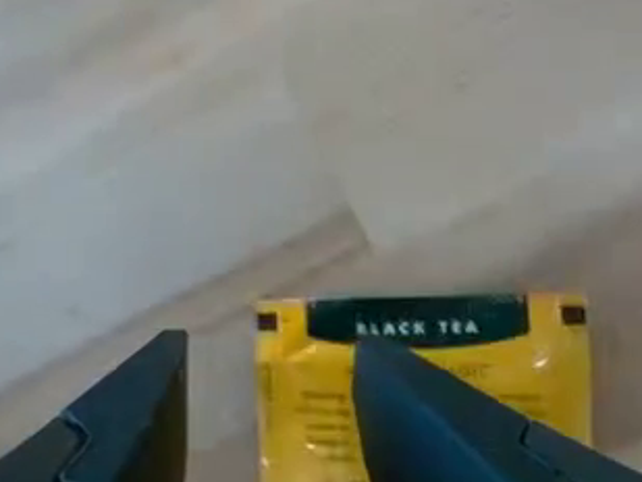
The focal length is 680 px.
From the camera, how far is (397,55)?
0.139m

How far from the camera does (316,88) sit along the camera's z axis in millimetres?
139

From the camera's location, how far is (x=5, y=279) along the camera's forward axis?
141mm

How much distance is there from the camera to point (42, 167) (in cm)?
14.0

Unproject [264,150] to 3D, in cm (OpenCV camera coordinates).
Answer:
(-1.2, -1.9, 14.0)

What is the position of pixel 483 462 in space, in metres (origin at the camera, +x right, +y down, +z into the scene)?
(0.016, 0.022, 0.070)

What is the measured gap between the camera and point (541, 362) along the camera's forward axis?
0.135 metres

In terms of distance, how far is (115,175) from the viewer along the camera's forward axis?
0.460 ft

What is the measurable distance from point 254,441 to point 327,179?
5.7 cm

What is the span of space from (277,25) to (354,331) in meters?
0.064

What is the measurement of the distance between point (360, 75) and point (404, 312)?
4.8 centimetres

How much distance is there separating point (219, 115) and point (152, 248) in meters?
0.031

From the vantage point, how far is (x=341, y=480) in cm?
13.7

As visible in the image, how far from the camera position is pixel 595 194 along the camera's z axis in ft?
0.457

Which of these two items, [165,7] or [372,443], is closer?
[372,443]

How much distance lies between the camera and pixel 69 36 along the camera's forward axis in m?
0.140

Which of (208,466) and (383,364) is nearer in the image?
(383,364)

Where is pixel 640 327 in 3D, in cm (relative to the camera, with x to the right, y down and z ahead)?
(6.1, 1.7, 13.9)

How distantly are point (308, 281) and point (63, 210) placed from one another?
5.5 cm

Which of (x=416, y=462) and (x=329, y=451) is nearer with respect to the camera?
(x=416, y=462)
